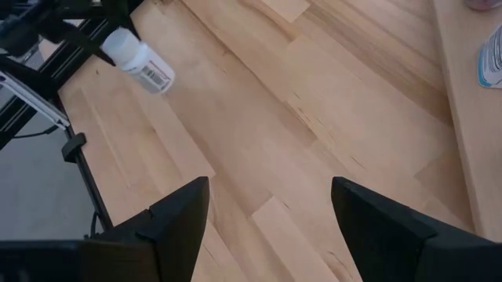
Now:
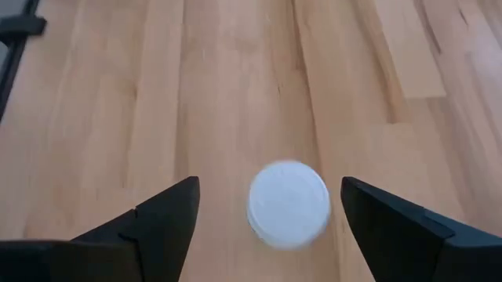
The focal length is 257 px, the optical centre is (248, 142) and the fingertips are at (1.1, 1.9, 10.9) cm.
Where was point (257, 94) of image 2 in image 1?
[215, 81]
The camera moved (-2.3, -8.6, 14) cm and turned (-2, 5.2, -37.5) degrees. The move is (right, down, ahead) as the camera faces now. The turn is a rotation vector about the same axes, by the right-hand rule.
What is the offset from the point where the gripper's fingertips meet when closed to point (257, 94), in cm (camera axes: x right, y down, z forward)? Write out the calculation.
In image 1: (215, 81)
Lens distortion: small
Without the rotation = (215, 81) rotated by (2, -5.2, 37.5) degrees = (240, 56)
Parallax in y = 56 - 94 = -38 px
Pixels from centre = 56 - 142 = -86 px
Depth = (focal length * move down - pixels from centre * move ahead) / parallax = (257 * (-8.6) - (-86) * 14) / (-38) = (-2210.2 - (-1204)) / (-38) = -1006.2 / (-38) = 26.5 cm
Right of the camera = (x - centre x) * depth / focal length = (257 - 248) * 26.5 / 257 = 0.9 cm
Down from the camera = (y - centre y) * depth / focal length = (94 - 142) * 26.5 / 257 = -4.9 cm
Offset = (right, down, depth) - fingertips = (0.9, -4.9, 26.5) - (1.1, 1.9, 10.9) = (-0.2, -6.8, 15.6) cm
If I closed now, would that point be between the fingertips? no
